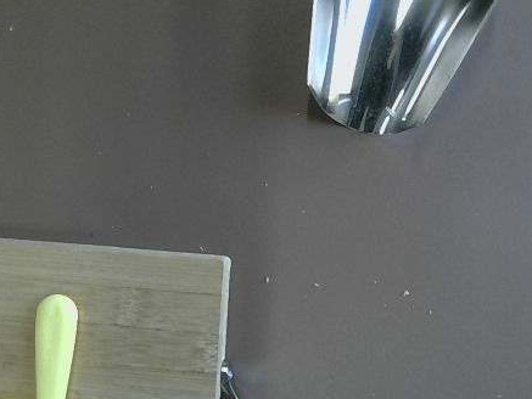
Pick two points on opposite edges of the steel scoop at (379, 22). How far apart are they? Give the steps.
Real size ≈ 8.5 cm
Edge pixels: (313, 16), (477, 31)
Size in pixels = √((477 - 313)² + (31 - 16)²) = 165 px
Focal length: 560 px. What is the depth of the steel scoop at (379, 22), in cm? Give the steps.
Depth = focal length · real size / size in pixels = 560 · 8.5 / 165 = 28.8 cm
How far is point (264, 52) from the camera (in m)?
0.325
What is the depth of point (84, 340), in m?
0.317
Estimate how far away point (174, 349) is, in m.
0.316
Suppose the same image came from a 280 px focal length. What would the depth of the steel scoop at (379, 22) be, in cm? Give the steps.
Depth = focal length · real size / size in pixels = 280 · 8.5 / 165 = 14.4 cm
